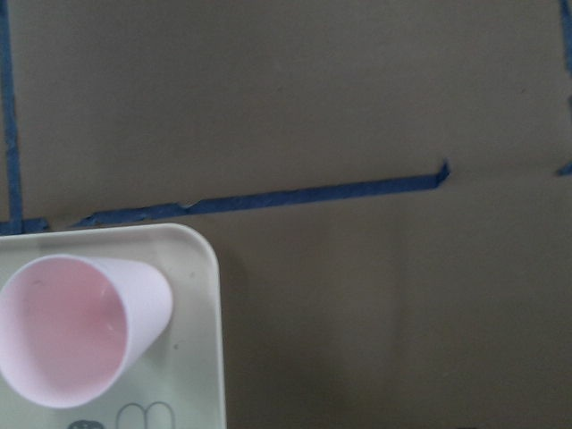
Now find how far the point at (226, 214) is from the point at (555, 160). (in cm) Just the number. 22.2
Say the depth of the point at (124, 167). (in cm) Just the number. 29.8
Please tell me the depth of the point at (555, 160) as seen from the camera. (in cm) Just the number. 27.0
